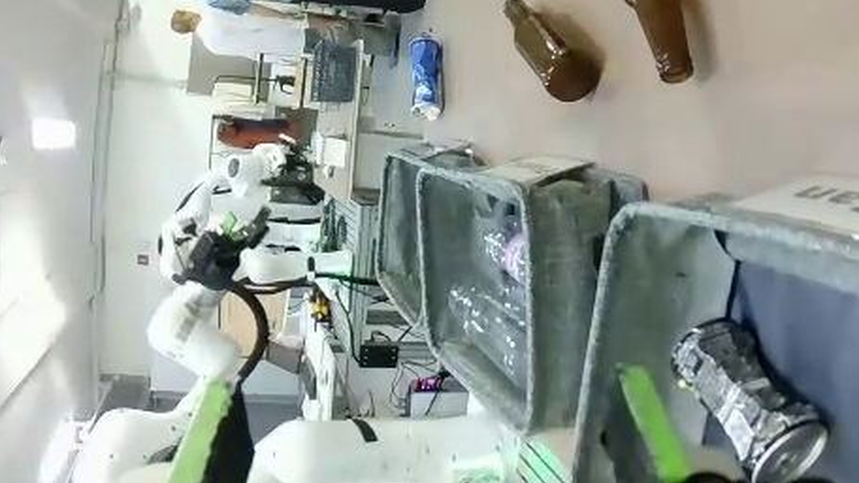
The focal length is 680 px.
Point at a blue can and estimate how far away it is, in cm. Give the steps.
Position in the image: (424, 48)
Opposite edges: (425, 36), (425, 117)
Size in pixels = 117 − 36 = 81 px
True size ≈ 13.6 cm
Depth = focal length × true size / size in pixels = 680 × 13.6 / 81 = 114.2 cm
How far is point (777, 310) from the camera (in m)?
0.370
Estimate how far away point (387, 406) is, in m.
2.520
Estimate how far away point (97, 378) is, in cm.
509.6
